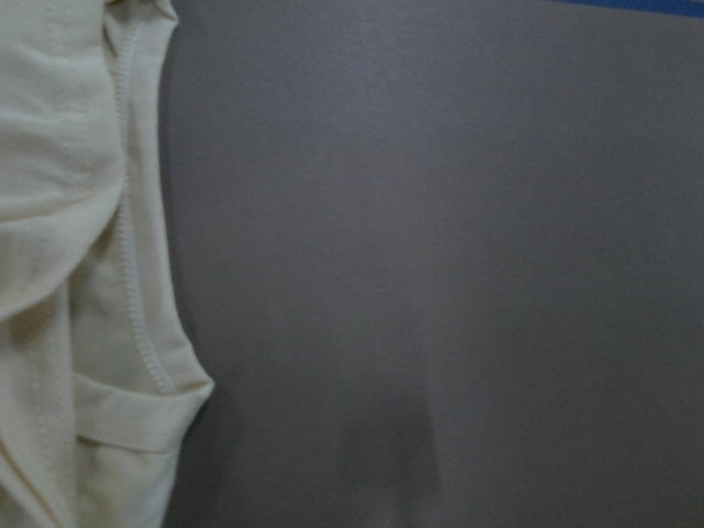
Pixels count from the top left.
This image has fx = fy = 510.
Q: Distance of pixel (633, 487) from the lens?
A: The camera sees pixel (633, 487) at a depth of 20.6 cm.
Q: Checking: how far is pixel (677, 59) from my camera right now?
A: In camera coordinates, pixel (677, 59) has a depth of 26.7 cm.
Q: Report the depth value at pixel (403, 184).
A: The depth of pixel (403, 184) is 21.8 cm.
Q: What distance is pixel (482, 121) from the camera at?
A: The depth of pixel (482, 121) is 23.4 cm.
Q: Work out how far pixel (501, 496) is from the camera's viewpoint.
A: The picture puts pixel (501, 496) at a depth of 19.5 cm.
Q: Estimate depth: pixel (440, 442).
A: Pixel (440, 442) lies at roughly 19.4 cm from the camera.
